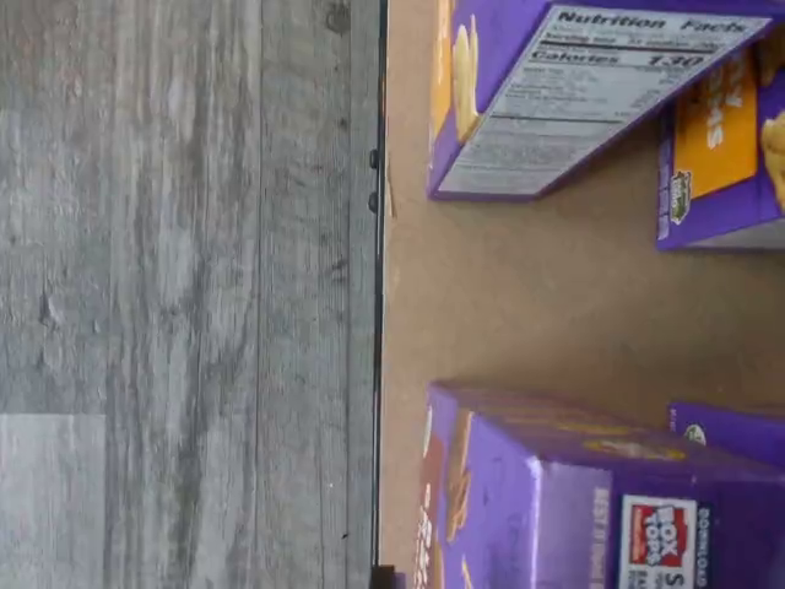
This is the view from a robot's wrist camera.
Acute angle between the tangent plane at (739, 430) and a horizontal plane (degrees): 88
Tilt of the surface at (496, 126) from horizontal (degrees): 90
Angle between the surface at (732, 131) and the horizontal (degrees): 87
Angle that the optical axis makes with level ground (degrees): 88
